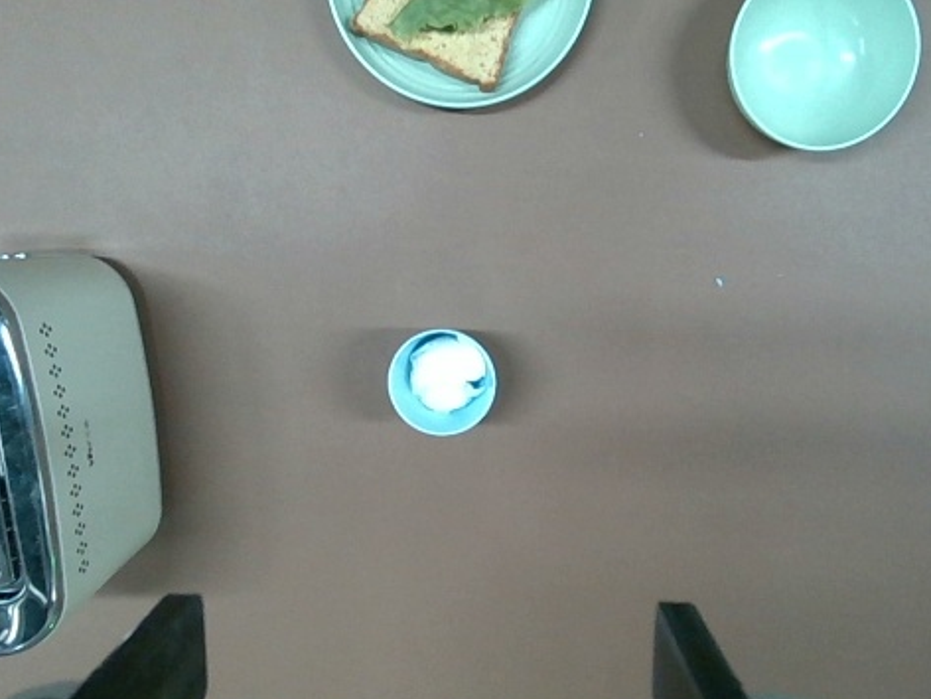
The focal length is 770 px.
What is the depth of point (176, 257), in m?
0.615
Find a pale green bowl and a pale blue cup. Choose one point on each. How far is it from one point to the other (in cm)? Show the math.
Pale green bowl: pixel (825, 34), depth ≈ 56.6 cm
Pale blue cup: pixel (430, 423), depth ≈ 56.2 cm
Gap across the image ≈ 41.2 cm
Depth gap = 56.6 - 56.2 = 0.4 cm
Total distance = sqrt(gap across the image^2 + depth gap^2) = sqrt(41.2^2 + 0.4^2) = 41.2 cm
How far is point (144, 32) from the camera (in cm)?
58.7
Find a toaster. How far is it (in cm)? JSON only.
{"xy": [2, 360], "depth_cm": 45.3}
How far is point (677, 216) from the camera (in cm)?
60.7
